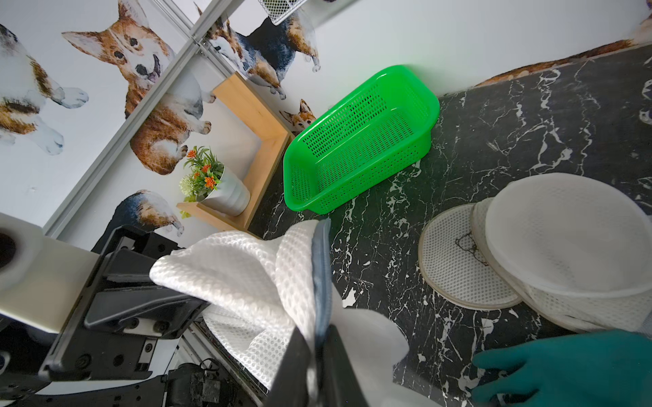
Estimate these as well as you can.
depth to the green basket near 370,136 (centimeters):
63
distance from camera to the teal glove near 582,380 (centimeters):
24
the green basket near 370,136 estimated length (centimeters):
38
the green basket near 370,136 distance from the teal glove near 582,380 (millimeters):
543
